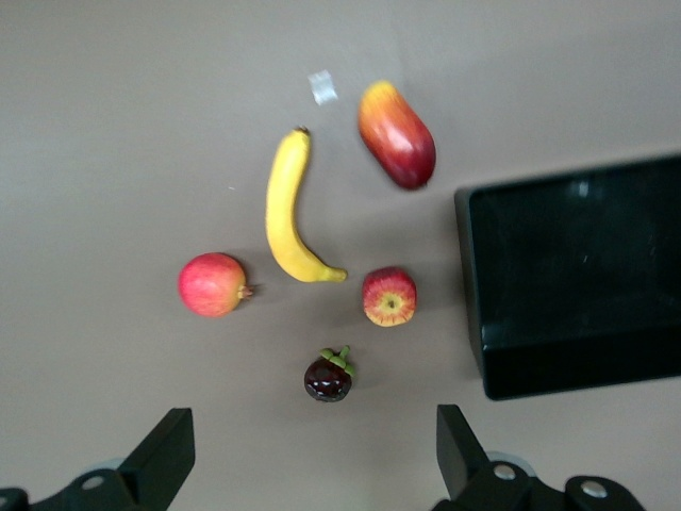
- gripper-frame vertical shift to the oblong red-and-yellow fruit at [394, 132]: up 17.2cm
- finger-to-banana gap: 34.1cm
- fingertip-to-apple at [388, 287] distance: 31.4cm
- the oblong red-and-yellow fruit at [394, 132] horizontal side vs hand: right
